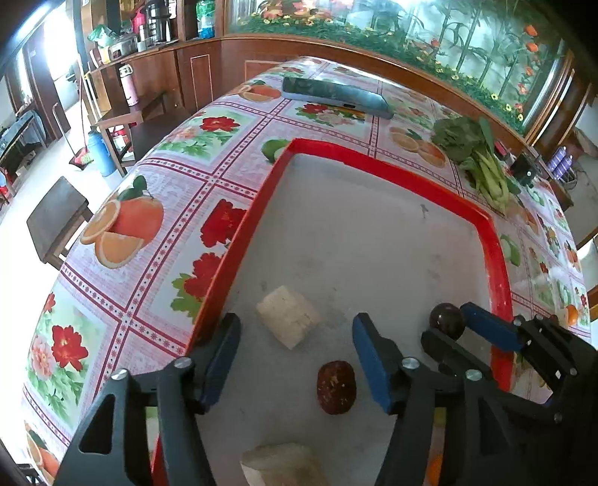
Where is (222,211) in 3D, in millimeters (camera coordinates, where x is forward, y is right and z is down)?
(157, -53, -34)

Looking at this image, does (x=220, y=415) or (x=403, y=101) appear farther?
(x=403, y=101)

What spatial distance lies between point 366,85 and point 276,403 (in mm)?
478

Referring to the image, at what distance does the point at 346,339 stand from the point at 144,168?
21.2cm

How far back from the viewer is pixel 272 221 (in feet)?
0.507

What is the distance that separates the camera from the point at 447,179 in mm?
219

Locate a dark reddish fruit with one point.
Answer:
(335, 387)

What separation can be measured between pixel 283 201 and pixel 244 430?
5.91 inches

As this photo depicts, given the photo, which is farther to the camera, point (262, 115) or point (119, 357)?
point (262, 115)

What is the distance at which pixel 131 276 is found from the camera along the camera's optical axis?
0.397 feet

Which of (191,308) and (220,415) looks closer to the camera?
(220,415)

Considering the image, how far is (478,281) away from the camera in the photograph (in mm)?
155

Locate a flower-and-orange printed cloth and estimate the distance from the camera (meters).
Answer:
(123, 228), 0.133 meters

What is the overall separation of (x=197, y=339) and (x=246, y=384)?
1.45 inches

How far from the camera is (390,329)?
0.426 feet

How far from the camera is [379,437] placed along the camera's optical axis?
0.097m

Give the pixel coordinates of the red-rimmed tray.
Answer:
(497, 258)

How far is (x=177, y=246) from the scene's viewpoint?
13.7cm

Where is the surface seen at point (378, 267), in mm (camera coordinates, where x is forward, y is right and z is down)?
(149, 56, 7)

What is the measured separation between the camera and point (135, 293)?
118mm
